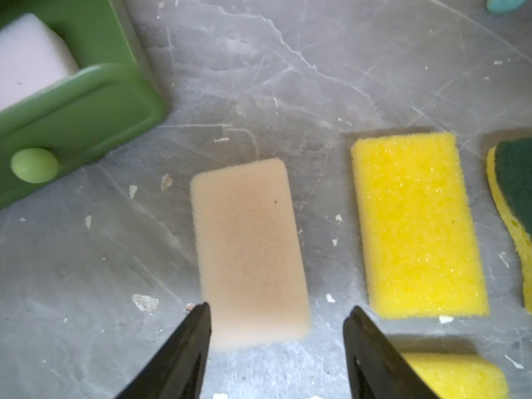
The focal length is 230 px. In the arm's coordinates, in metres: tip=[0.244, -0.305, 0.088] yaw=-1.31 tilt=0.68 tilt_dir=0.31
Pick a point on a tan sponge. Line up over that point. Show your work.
Tan sponge: at (248, 252)
Where the gripper would land: (276, 289)
Error right in the picture ≈ -0.019 m
Error up in the picture ≈ 0.022 m
Picture right, in the arm's axes = (cos(yaw), sin(yaw)) = (cos(-1.31), sin(-1.31)) = (0.258, -0.966)
Picture up, in the arm's axes = (-sin(yaw), cos(yaw)) = (0.966, 0.258)
Move = error right × picture right + error up × picture up = -0.019 × (0.258, -0.966) + 0.022 × (0.966, 0.258) = (0.016, 0.024) m
Target = tip + move = (0.244, -0.305) + (0.016, 0.024) = (0.260, -0.281) m
Distance to move = √(0.016² + 0.024²) = 0.029 m
Lined up already (within 0.02 m)? 0.029 ≥ 0.02, so no
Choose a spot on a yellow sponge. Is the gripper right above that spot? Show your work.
Yellow sponge: at (418, 222)
Where the gripper would land: (276, 289)
Error right in the picture ≈ 0.096 m
Error up in the picture ≈ 0.039 m
Picture right, in the arm's axes = (cos(yaw), sin(yaw)) = (cos(-1.31), sin(-1.31)) = (0.258, -0.966)
Picture up, in the arm's axes = (-sin(yaw), cos(yaw)) = (0.966, 0.258)
Move = error right × picture right + error up × picture up = 0.096 × (0.258, -0.966) + 0.039 × (0.966, 0.258) = (0.062, -0.083) m
Target = tip + move = (0.244, -0.305) + (0.062, -0.083) = (0.306, -0.388) m
Distance to move = √(0.062² + (-0.083)²) = 0.104 m
Lined up (within 0.02 m)? 0.104 ≥ 0.02, so no
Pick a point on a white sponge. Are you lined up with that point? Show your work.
White sponge: at (16, 62)
Where the gripper would land: (276, 289)
Error right in the picture ≈ -0.208 m
Error up in the picture ≈ 0.161 m
Picture right, in the arm's axes = (cos(yaw), sin(yaw)) = (cos(-1.31), sin(-1.31)) = (0.258, -0.966)
Picture up, in the arm's axes = (-sin(yaw), cos(yaw)) = (0.966, 0.258)
Move = error right × picture right + error up × picture up = -0.208 × (0.258, -0.966) + 0.161 × (0.966, 0.258) = (0.102, 0.242) m
Target = tip + move = (0.244, -0.305) + (0.102, 0.242) = (0.346, -0.063) m
Distance to move = √(0.102² + 0.242²) = 0.263 m
Lined up (within 0.02 m)? 0.263 ≥ 0.02, so no
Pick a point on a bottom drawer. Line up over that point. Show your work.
Bottom drawer: at (56, 128)
Where the gripper would land: (276, 289)
Error right in the picture ≈ -0.151 m
Error up in the picture ≈ 0.100 m
Picture right, in the arm's axes = (cos(yaw), sin(yaw)) = (cos(-1.31), sin(-1.31)) = (0.258, -0.966)
Picture up, in the arm's axes = (-sin(yaw), cos(yaw)) = (0.966, 0.258)
Move = error right × picture right + error up × picture up = -0.151 × (0.258, -0.966) + 0.100 × (0.966, 0.258) = (0.058, 0.172) m
Target = tip + move = (0.244, -0.305) + (0.058, 0.172) = (0.302, -0.133) m
Distance to move = √(0.058² + 0.172²) = 0.182 m
Lined up already (within 0.02 m)? 0.182 ≥ 0.02, so no
